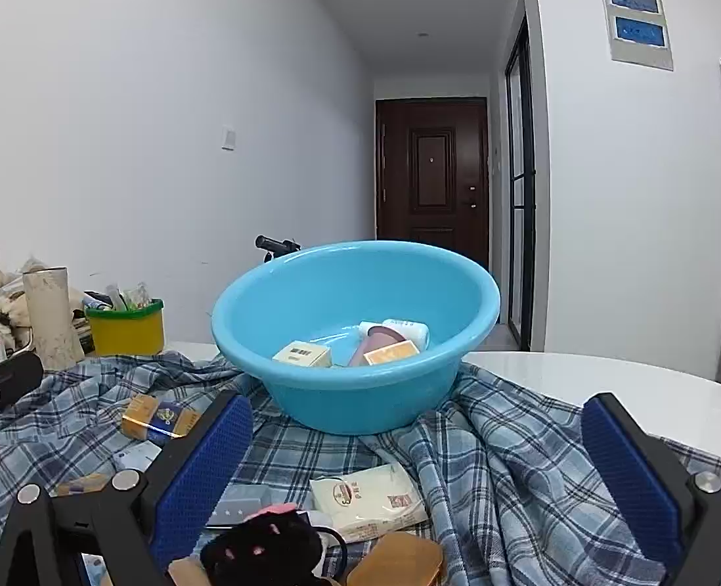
Of the surface at x=187, y=273 and the surface at x=455, y=389, the lower depth value goes to the surface at x=455, y=389.
Between the surface at x=426, y=89 and the surface at x=559, y=67, the greater distance from the camera belongs to the surface at x=426, y=89.
Between the surface at x=566, y=291 and the surface at x=595, y=512, the lens is nearest to the surface at x=595, y=512.
The scene depth at the surface at x=300, y=301 is fifty-five centimetres.
